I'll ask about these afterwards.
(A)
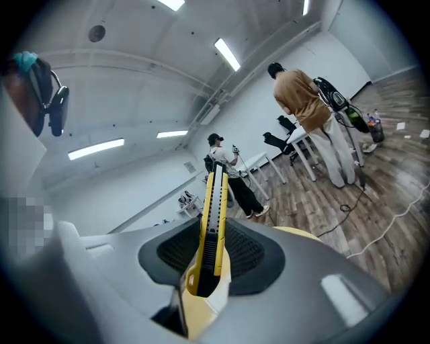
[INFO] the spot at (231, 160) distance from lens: 5ft
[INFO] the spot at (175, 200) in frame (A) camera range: 10ft
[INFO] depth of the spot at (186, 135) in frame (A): 13ft
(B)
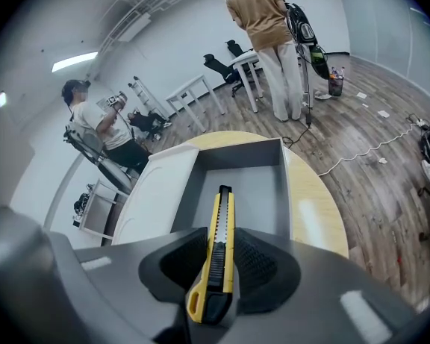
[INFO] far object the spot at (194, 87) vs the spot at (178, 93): the spot at (194, 87)
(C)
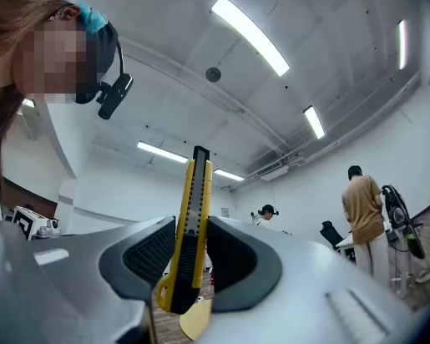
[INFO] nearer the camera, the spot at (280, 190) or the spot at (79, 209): the spot at (79, 209)
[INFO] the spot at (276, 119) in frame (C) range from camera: 9ft
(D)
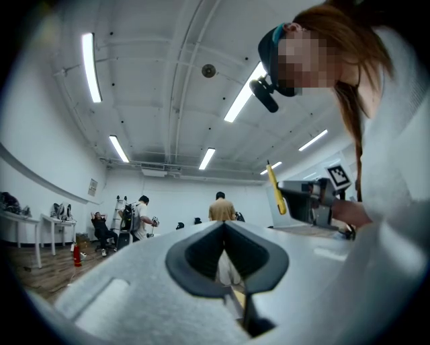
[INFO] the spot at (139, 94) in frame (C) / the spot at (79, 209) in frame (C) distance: 9ft
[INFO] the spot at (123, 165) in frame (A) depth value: 8ft
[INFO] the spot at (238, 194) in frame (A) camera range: 5ft
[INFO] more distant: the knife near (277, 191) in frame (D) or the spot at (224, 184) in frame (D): the spot at (224, 184) in frame (D)
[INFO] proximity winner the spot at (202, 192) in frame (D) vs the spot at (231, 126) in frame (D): the spot at (231, 126) in frame (D)
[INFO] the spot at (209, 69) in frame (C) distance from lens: 4ft
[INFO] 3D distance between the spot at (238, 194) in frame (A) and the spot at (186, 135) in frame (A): 11ft
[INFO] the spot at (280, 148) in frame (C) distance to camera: 11ft
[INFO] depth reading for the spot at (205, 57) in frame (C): 5ft
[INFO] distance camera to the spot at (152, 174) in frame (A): 10ft
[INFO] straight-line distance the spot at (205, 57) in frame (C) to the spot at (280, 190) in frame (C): 13ft
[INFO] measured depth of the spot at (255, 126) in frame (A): 10ft
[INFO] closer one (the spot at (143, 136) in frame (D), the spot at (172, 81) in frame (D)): the spot at (172, 81) in frame (D)
